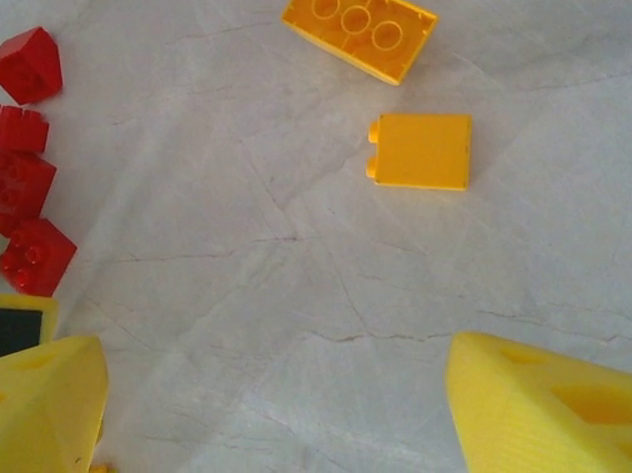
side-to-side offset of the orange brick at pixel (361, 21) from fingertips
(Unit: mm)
right: 40 mm

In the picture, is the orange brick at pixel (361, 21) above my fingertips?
yes

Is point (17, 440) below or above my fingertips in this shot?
below

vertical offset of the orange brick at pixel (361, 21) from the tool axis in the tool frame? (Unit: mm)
up: 38 mm

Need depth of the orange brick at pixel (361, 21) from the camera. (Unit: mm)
216 mm

